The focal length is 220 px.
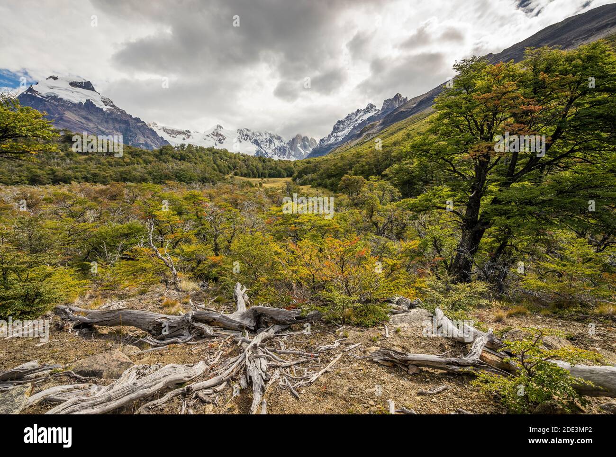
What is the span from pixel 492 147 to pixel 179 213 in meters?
22.7

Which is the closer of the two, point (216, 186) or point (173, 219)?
point (173, 219)

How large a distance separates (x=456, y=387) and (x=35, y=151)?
15646mm

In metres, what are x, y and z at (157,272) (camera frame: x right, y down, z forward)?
(-7.77, 2.24, 11.41)

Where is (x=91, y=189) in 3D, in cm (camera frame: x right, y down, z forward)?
(-3483, -632, 3562)

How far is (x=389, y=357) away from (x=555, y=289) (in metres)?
6.79

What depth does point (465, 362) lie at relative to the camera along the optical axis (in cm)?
367

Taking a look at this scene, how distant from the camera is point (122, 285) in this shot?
34.1 feet

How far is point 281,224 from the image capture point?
15539mm

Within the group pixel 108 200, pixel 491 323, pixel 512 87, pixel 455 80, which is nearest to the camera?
pixel 491 323

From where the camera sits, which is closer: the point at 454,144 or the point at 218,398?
the point at 218,398

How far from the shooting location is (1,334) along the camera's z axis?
17.1 ft

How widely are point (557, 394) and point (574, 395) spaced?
0.42ft

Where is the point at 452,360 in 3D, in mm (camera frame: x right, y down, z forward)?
(2423, 2213, 3711)

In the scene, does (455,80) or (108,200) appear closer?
(455,80)

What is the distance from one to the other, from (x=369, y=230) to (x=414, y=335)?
1711 centimetres

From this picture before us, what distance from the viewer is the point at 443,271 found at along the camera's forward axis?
11.2 metres

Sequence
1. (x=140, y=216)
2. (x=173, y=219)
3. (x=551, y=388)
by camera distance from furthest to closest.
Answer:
(x=140, y=216), (x=173, y=219), (x=551, y=388)

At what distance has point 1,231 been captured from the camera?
812 cm

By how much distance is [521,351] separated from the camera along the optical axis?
2869mm

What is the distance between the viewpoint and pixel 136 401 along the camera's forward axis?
340 cm

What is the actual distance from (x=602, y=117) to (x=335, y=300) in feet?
34.3

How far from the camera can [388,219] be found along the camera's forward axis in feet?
67.5
